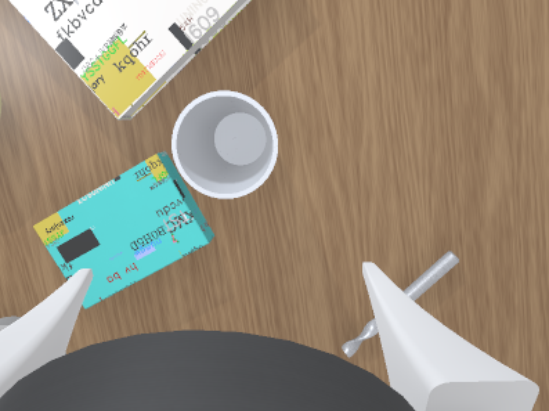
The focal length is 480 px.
What's the range from the camera to the box at x=126, y=229? Tell me briefly. The box at x=126, y=229 has a depth from the camera of 36.0 cm.
What's the range from the camera to the drill bit at x=412, y=291? Tell me briefly. The drill bit at x=412, y=291 has a depth from the camera of 36.3 cm.
What's the range from the camera to the point at x=398, y=108? Tell me briefly. The point at x=398, y=108 has a depth from the camera of 35.0 cm.
What's the range from the camera to the cup at x=224, y=144? Tell me briefly. The cup at x=224, y=144 has a depth from the camera of 36.3 cm.
What's the range from the camera to the point at x=278, y=270? Tell me briefly. The point at x=278, y=270 has a depth from the camera of 38.1 cm.
What's the range from the camera to the point at x=510, y=92? Tell me briefly. The point at x=510, y=92 has a depth from the camera of 34.0 cm.
